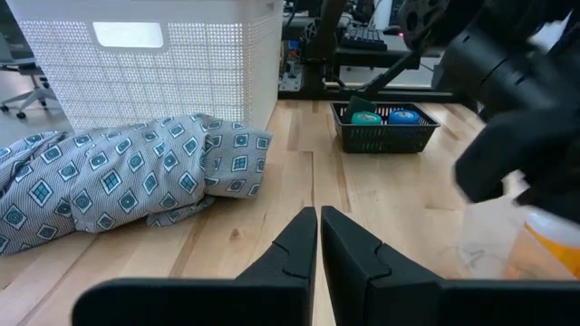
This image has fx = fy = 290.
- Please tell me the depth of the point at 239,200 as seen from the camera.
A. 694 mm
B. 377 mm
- B
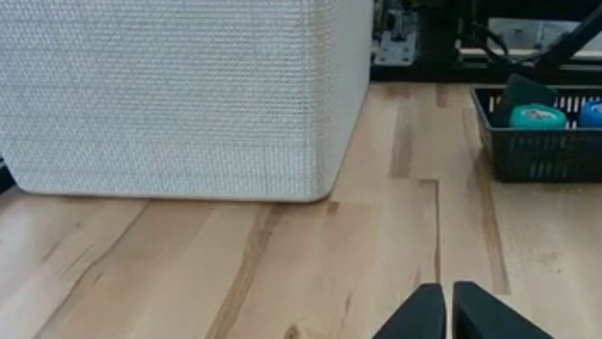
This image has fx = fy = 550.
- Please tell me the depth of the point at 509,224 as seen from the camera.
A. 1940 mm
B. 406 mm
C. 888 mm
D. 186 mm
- B
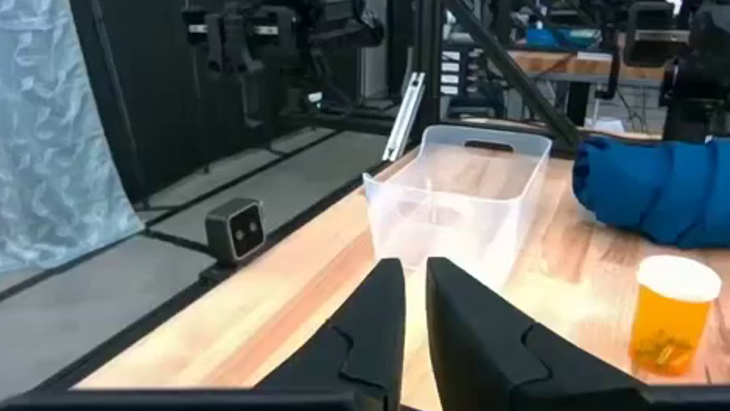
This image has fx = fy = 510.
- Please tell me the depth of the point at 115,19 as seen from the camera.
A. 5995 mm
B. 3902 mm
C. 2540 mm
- C
